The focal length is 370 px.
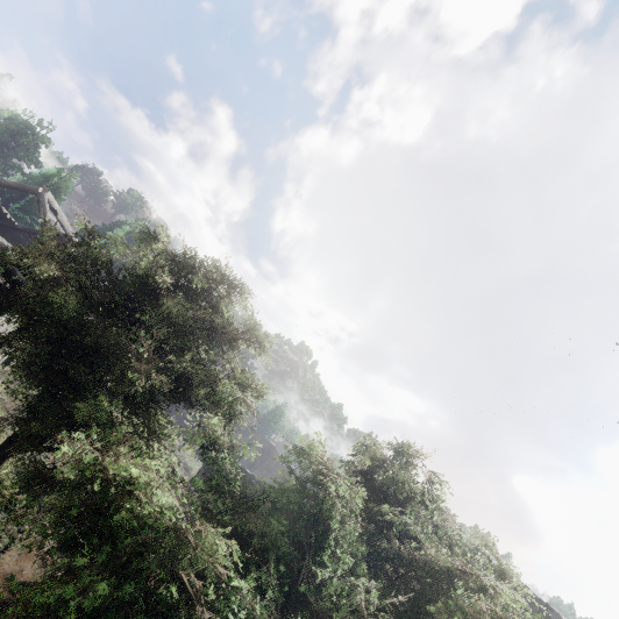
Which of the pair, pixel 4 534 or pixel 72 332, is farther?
pixel 4 534

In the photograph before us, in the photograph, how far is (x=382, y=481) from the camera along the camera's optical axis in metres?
7.52

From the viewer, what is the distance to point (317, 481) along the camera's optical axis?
5361 millimetres

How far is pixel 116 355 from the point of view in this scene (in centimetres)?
830

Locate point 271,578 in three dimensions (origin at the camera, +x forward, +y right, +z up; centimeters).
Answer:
(401, -38, -280)

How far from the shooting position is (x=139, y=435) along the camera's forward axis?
27.4 feet

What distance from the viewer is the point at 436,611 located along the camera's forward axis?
4.84 meters

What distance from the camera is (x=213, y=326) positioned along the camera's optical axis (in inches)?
415

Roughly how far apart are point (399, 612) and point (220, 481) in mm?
5140

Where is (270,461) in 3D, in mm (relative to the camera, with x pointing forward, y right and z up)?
(47257, -4697, -18776)

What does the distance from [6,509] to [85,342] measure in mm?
7065

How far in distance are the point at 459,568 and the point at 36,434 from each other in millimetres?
8699

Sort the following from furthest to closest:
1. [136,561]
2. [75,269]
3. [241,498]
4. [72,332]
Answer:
[75,269], [72,332], [241,498], [136,561]

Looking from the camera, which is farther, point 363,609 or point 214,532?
point 363,609

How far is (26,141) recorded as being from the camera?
3403cm

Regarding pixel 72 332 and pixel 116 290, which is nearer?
pixel 72 332

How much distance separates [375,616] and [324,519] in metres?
1.29

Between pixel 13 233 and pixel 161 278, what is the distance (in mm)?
20238

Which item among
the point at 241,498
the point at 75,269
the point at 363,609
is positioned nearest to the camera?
the point at 363,609

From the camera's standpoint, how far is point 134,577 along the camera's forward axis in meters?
2.96

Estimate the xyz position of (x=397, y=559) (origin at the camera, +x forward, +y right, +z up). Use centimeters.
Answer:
(655, 154, -433)

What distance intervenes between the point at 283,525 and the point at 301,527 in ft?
0.79

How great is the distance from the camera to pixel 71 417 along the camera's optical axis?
25.5 ft
